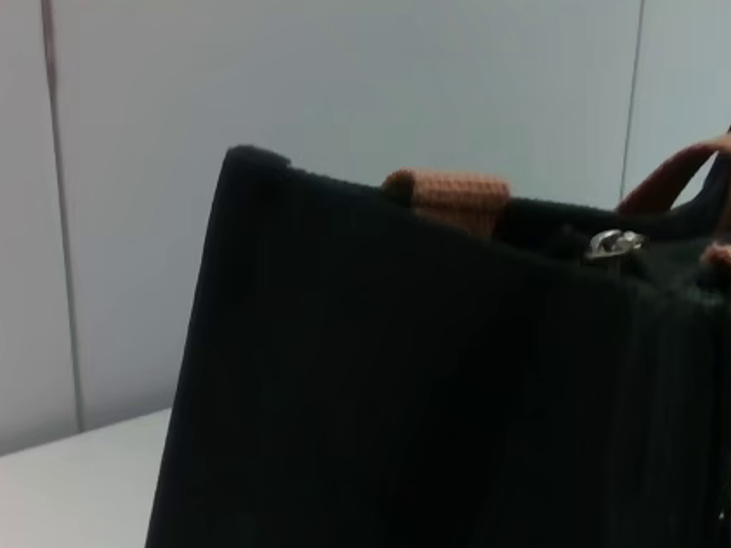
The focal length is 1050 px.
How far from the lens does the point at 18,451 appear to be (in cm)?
51.2

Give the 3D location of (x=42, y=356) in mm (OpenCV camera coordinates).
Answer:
(-152, 39, 505)

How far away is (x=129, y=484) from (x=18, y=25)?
0.203 m

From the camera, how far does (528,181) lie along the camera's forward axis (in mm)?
683

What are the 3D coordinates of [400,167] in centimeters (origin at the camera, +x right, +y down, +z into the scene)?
(2.0, -6.1, 61.0)

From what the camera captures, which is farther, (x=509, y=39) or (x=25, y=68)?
(x=509, y=39)

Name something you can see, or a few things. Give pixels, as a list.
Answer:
- bag (414, 477)

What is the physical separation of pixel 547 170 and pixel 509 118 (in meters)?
0.055

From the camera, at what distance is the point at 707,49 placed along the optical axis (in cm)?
76.7

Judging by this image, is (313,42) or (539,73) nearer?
(313,42)

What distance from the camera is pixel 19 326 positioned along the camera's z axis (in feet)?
1.619

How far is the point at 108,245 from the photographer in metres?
0.509

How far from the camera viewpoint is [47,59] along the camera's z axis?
0.467 m

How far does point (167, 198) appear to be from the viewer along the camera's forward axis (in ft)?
1.712

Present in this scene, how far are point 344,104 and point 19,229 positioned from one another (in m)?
0.184

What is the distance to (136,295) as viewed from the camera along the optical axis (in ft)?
1.726

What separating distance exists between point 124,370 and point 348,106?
0.598 ft

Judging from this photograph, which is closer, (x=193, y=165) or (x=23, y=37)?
(x=23, y=37)
